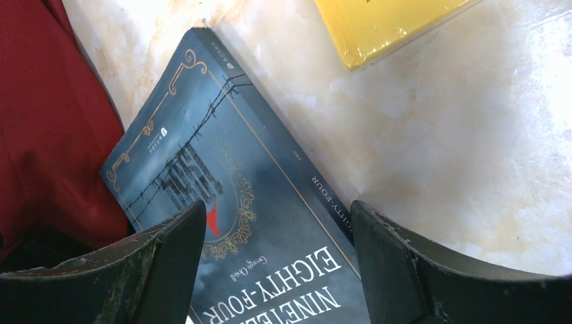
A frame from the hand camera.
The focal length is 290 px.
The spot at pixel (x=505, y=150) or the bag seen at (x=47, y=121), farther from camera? The bag seen at (x=47, y=121).
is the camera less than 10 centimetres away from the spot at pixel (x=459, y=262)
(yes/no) Yes.
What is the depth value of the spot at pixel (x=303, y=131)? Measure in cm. 15.4 centimetres.
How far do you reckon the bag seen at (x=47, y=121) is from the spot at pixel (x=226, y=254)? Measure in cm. 15.4 centimetres.
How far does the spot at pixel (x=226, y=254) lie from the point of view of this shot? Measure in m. 0.185 metres.
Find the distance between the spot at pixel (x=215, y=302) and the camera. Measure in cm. 20.2 centimetres.
